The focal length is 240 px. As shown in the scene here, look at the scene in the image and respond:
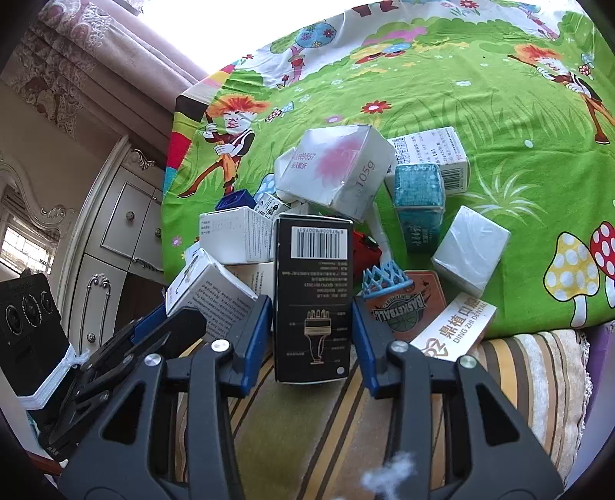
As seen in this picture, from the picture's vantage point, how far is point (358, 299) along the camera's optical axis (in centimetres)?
11.5

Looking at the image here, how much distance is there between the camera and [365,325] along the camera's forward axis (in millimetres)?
93

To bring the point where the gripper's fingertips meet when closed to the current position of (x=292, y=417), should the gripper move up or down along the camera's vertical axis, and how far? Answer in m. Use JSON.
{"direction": "down", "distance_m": 0.062}

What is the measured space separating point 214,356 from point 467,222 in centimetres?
15.2

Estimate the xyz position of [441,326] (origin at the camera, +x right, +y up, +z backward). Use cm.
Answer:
(7.2, -4.9, -11.2)

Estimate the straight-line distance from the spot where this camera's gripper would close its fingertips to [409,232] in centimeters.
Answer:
7.2

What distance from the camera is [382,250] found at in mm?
174

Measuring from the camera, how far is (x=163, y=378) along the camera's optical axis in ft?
0.191

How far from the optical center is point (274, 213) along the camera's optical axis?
22.8 cm

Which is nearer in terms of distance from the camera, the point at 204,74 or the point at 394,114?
the point at 394,114

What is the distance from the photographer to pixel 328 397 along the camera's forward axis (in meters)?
0.108

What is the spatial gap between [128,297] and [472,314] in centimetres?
74.3

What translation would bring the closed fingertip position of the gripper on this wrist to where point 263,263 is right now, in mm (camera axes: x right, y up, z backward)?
(-36, 18, -43)

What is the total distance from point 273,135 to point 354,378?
13.60 inches

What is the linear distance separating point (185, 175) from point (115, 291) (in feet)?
1.370

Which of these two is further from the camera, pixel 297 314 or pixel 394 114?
pixel 394 114

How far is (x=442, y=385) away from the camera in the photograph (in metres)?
0.061

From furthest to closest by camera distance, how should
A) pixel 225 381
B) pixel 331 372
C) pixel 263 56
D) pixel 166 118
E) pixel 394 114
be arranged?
pixel 166 118 → pixel 263 56 → pixel 394 114 → pixel 331 372 → pixel 225 381

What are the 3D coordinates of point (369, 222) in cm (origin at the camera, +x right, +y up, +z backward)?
(4.6, 1.3, -18.2)

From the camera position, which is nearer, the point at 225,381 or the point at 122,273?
the point at 225,381

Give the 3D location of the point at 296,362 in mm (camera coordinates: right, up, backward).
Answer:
(-7, -59, -103)

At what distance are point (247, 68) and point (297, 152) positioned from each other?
44.8 cm

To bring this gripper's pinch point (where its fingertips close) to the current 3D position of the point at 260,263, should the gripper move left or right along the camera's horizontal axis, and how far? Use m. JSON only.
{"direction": "left", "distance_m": 0.040}

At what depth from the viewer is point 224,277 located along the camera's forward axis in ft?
0.385

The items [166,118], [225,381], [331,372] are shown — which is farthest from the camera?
[166,118]

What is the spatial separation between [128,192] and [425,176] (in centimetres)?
73.7

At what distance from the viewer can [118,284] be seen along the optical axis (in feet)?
1.575
